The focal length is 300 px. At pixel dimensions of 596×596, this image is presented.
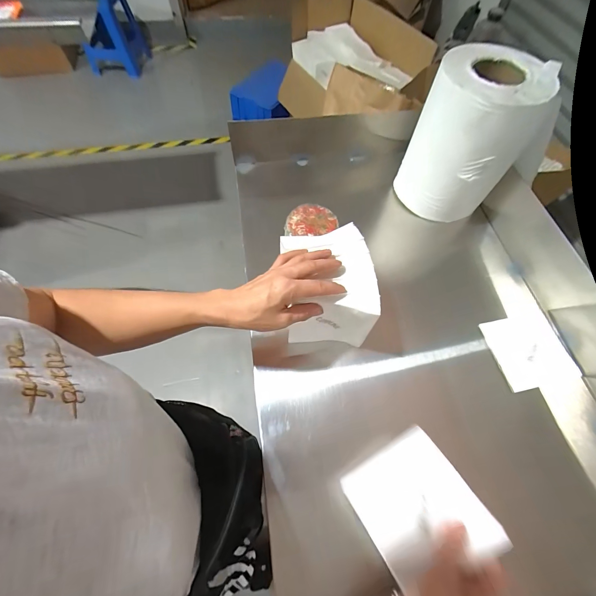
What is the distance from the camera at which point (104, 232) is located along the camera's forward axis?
1755 mm

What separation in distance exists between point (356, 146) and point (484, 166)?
29.0cm

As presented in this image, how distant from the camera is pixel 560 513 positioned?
1.585ft

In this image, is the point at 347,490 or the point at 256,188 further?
the point at 256,188

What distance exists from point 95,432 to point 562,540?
0.668 meters

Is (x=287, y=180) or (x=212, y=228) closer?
(x=287, y=180)

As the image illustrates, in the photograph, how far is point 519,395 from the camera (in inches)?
22.63

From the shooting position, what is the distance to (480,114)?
42.3 cm

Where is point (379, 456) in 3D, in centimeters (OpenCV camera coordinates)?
(10.1, 19.6, 37.1)

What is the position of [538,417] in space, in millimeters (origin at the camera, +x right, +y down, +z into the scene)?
(438, 219, 550)

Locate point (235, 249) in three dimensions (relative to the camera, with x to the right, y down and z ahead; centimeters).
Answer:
(-34.3, -26.3, 164.7)

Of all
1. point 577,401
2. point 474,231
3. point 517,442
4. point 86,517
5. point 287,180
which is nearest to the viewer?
point 86,517

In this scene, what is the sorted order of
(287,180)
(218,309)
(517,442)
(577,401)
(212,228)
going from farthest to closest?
1. (212,228)
2. (287,180)
3. (517,442)
4. (577,401)
5. (218,309)

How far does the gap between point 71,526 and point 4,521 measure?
0.104 feet

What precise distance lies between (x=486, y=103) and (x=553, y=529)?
653mm

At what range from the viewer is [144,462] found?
223 mm

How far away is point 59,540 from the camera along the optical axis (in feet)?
0.506

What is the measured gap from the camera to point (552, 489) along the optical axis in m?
0.503

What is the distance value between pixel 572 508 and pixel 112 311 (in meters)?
0.735

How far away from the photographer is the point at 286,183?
738mm

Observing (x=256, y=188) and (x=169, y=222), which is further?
(x=169, y=222)

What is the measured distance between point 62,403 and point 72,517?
65mm

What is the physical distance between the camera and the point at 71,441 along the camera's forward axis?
0.188 metres
